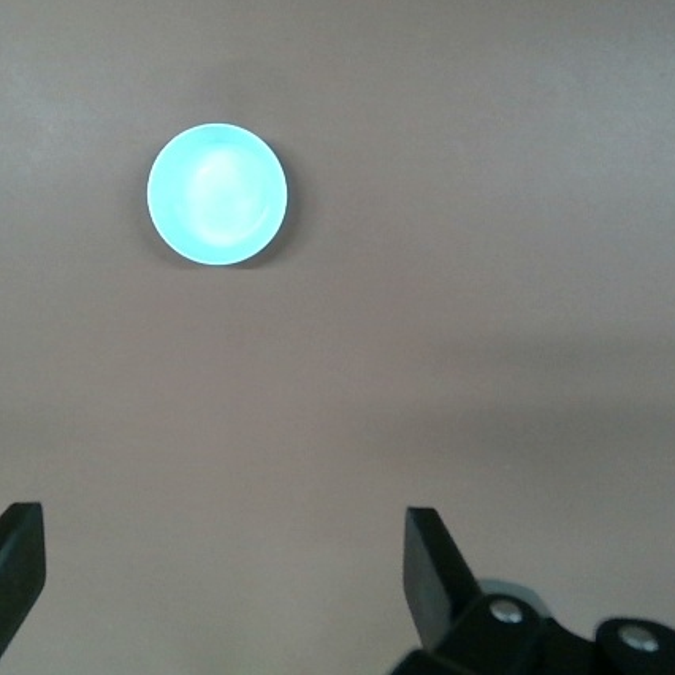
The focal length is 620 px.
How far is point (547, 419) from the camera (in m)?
0.589
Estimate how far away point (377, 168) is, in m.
0.557
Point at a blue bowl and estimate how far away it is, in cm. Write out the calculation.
Position in the image: (217, 194)
Endpoints: (146, 194), (289, 194)
Span in pixels = 289 - 146 = 143 px
Real span ≈ 12.4 cm
Depth = focal length · real span / span in pixels = 620 · 12.4 / 143 = 53.8 cm
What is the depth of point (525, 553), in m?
0.613
